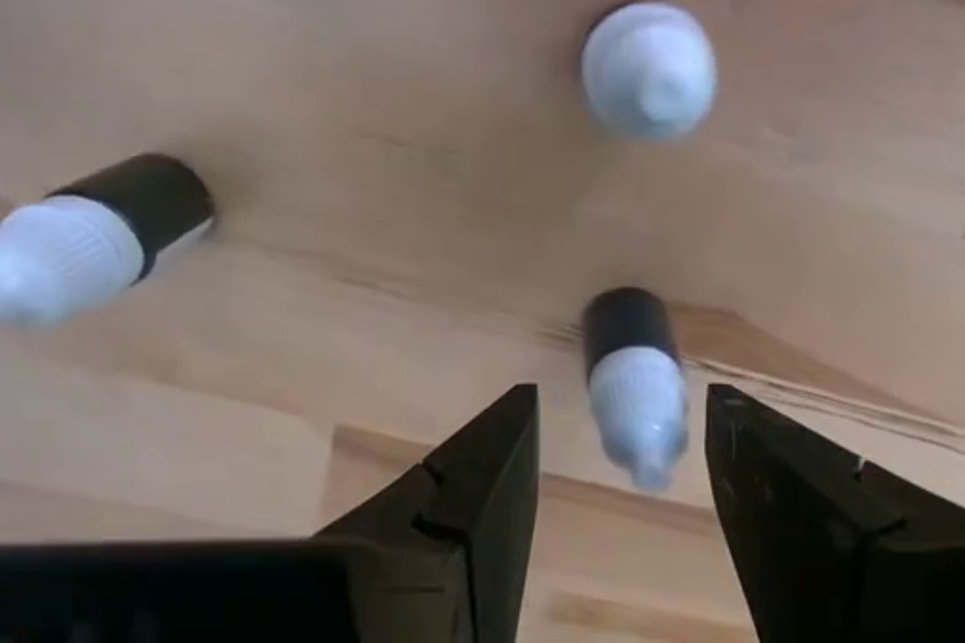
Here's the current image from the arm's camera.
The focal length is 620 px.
Question: What's the distance between the gripper's fingertips and the tiny white-capped dark bottle at (x=84, y=242) in mm?
Answer: 91 millimeters

